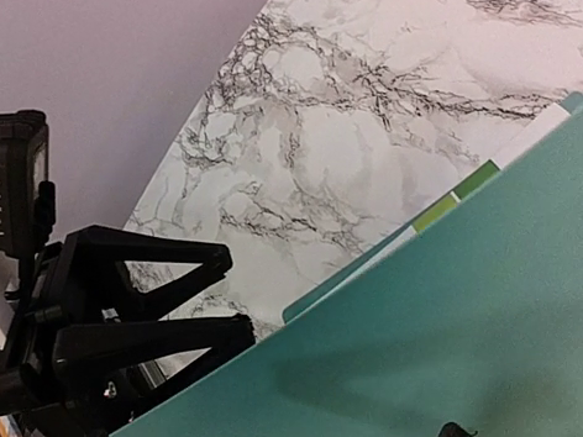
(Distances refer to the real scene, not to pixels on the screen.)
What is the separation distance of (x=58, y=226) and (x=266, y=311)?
0.366 meters

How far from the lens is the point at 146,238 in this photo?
0.209 m

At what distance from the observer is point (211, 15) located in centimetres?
54.3

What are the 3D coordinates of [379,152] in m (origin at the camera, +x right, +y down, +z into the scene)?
(0.076, -0.057, 0.354)

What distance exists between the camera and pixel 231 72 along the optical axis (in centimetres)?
53.4

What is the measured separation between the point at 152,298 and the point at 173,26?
43.3 cm

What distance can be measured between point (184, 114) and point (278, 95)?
0.635 ft

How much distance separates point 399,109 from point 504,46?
11.1 cm

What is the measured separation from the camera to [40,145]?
0.446ft

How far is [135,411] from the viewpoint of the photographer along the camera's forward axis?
6.08 inches

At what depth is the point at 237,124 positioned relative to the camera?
0.484m

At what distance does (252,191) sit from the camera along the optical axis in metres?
0.432

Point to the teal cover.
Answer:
[465,315]

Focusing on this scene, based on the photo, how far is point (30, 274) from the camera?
162 mm

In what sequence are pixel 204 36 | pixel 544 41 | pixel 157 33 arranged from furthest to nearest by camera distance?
pixel 204 36, pixel 157 33, pixel 544 41

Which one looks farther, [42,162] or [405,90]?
[405,90]

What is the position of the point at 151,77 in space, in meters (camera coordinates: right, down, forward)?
(-0.190, -0.196, 0.535)

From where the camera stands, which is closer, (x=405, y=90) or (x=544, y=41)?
(x=544, y=41)
